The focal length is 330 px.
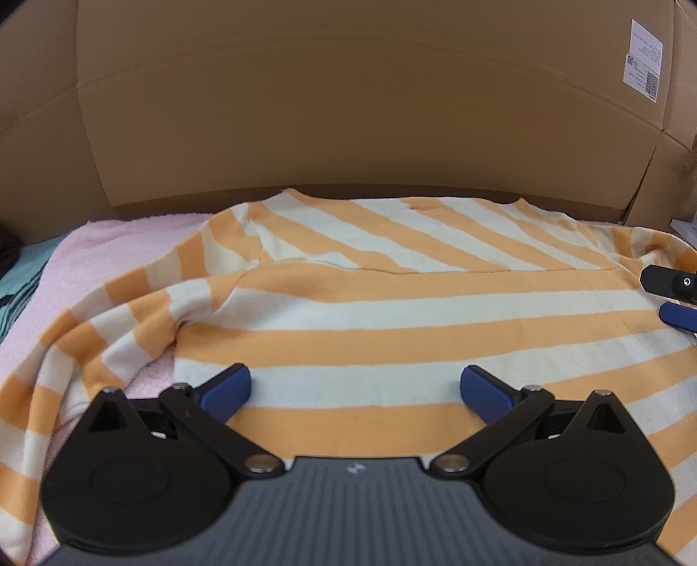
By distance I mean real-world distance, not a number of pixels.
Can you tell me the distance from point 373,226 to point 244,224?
0.098 metres

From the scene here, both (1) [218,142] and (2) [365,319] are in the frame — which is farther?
(1) [218,142]

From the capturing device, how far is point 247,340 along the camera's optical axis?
6.32 inches

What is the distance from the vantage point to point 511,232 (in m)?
0.251

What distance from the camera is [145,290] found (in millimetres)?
159

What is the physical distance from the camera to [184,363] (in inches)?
5.74

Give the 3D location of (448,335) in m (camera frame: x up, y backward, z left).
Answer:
(-0.023, -0.167, -0.047)

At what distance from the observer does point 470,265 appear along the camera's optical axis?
0.705ft

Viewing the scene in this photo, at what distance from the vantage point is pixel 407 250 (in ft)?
0.731

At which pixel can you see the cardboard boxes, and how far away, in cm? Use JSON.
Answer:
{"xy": [348, 109], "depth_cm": 23.9}

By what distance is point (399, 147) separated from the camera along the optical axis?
0.268 m

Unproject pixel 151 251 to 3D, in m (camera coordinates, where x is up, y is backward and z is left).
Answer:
(0.032, -0.230, 0.171)

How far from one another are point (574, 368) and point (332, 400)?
0.131 meters

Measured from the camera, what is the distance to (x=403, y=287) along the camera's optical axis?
195 mm

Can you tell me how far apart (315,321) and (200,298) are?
0.205ft

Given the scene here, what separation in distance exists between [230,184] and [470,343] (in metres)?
0.244

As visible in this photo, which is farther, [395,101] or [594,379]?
[395,101]

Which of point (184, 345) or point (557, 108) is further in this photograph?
point (557, 108)
